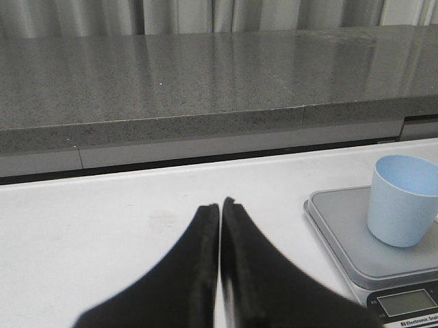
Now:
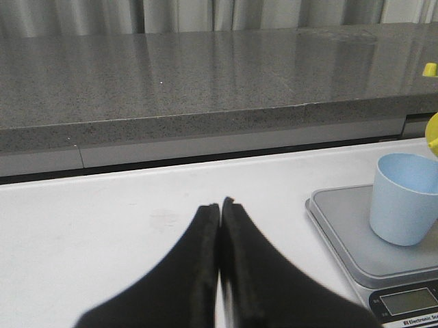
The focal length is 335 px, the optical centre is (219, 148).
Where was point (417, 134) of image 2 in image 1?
[415, 136]
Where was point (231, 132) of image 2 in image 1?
[230, 134]
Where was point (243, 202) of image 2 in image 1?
[243, 202]
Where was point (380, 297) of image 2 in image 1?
[378, 298]
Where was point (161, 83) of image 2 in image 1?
[160, 84]
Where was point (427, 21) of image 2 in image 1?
[426, 23]
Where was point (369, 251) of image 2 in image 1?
[366, 252]
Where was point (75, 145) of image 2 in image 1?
[75, 146]
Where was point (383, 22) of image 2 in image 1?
[382, 24]
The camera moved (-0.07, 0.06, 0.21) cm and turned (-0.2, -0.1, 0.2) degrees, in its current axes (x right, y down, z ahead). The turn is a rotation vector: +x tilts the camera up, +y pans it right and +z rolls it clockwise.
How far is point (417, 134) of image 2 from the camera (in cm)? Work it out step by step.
Match in image 1: (415, 136)
Lens distortion: small
With the camera's turn undone = (415, 136) rotated by (0.2, 0.1, -0.2) degrees = (416, 134)
Disparity in x = 416 - 417 = -1 px, too small to triangulate
Depth by eye: about 66.6 cm
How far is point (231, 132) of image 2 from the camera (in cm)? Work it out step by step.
Match in image 1: (230, 134)
Lens distortion: small
With the camera's turn undone = (230, 134) rotated by (0.2, 0.1, -0.2) degrees = (231, 133)
Disparity in y = 133 - 132 = 1 px, too small to triangulate
Depth by eye: about 57.1 cm
